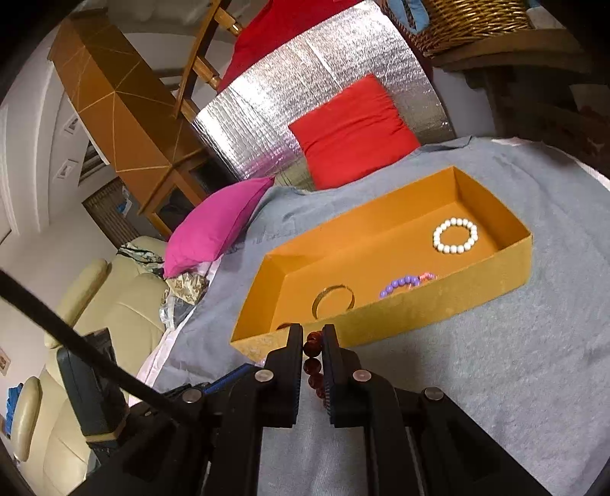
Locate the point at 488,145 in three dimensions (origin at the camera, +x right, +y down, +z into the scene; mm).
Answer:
(410, -282, 363)

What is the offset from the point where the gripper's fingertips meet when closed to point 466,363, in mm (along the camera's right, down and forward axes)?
(139, 47, 33)

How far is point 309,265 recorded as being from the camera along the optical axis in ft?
1.43

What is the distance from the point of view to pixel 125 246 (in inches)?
37.03

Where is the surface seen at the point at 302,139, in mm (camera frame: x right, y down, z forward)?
(-26, -514, 832)

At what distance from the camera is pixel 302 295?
38.5cm

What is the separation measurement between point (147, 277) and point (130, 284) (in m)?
0.09

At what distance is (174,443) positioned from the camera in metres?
0.04

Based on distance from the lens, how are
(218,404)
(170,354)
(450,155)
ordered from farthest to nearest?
(170,354) → (450,155) → (218,404)

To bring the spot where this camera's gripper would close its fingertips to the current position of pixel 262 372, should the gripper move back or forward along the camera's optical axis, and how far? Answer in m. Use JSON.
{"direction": "back", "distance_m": 0.049}

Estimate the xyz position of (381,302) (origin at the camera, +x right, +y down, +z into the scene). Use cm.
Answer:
(6.4, 3.0, 20.0)

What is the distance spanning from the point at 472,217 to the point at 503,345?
19.5cm

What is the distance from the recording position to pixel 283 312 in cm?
38.2

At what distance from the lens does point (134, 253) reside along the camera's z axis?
93.1 cm

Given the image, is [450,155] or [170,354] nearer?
[450,155]

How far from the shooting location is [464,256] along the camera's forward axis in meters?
0.24

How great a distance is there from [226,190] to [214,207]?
9.4cm

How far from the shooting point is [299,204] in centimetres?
67.4

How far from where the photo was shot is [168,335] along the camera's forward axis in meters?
0.70

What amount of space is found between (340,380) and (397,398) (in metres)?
0.02

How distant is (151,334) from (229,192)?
59.8 cm

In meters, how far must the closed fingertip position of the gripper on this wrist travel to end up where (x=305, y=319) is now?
0.21

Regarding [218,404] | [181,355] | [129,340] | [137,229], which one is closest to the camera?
[218,404]

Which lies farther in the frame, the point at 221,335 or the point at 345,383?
the point at 221,335

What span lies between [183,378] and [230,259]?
382 mm

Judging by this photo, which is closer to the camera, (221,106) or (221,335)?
(221,335)

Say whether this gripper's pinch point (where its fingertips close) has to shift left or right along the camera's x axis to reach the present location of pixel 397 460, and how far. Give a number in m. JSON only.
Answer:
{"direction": "right", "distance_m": 0.021}
